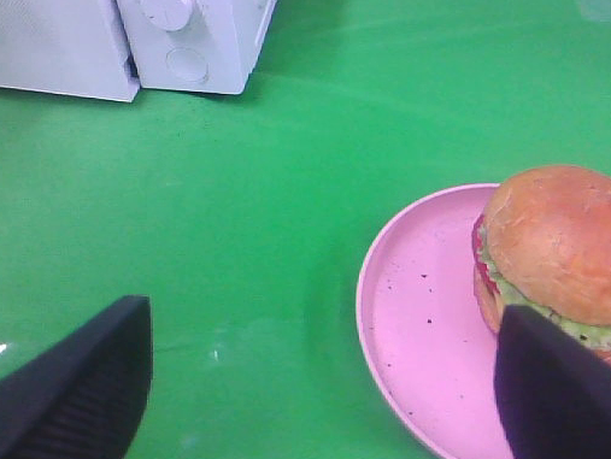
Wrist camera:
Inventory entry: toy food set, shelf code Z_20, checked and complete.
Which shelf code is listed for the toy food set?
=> The shelf code listed is Z_20.
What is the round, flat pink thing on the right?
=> A plate
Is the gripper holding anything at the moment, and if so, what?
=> Nothing
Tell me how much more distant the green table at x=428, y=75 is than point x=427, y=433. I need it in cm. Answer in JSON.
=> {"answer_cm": 19.4}
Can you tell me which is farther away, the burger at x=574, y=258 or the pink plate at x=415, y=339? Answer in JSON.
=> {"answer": "pink plate"}
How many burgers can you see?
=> There is one burger.
